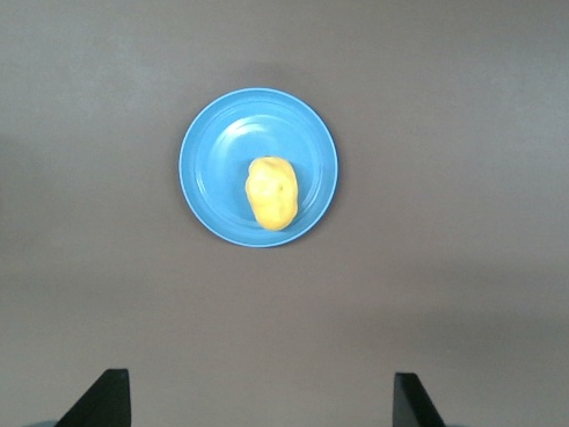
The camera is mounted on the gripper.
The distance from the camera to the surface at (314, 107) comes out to 57.7 cm.
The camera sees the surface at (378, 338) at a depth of 61.6 cm.
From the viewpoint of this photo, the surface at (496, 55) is 55.8 cm away.
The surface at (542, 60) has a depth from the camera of 55.7 cm.
